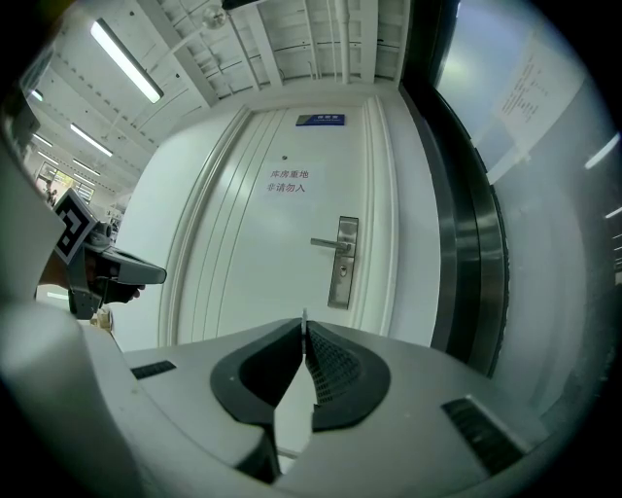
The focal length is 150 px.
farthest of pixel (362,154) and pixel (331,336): Pixel (362,154).
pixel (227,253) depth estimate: 23.3 inches.
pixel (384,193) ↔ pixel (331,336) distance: 22.3 inches.
